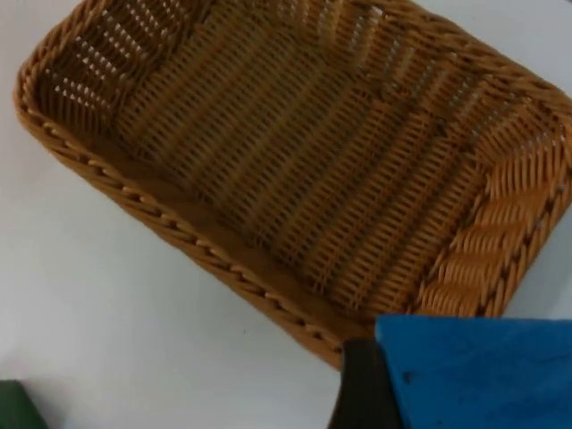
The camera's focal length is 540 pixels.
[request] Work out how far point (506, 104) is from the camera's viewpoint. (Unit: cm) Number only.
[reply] 32.1
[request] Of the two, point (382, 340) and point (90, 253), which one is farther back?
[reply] point (90, 253)
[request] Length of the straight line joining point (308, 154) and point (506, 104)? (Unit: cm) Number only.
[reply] 12.2
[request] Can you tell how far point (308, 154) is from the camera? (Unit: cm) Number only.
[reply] 35.9
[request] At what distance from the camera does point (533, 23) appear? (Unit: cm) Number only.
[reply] 39.2
